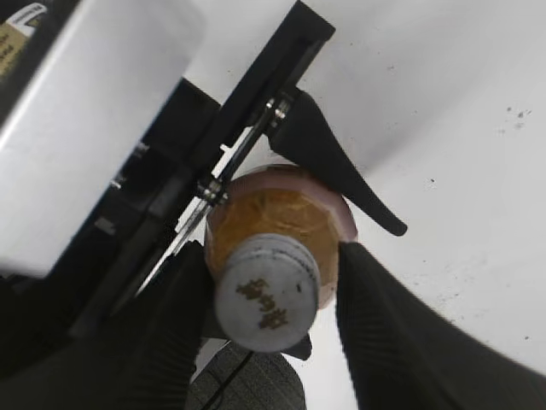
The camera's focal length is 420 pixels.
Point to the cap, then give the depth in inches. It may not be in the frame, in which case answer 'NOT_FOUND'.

(266, 293), 4 in

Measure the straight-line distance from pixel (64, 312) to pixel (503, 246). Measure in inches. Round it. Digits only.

12

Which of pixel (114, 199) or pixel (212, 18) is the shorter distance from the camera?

pixel (114, 199)

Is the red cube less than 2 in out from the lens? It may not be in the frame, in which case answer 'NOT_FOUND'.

NOT_FOUND

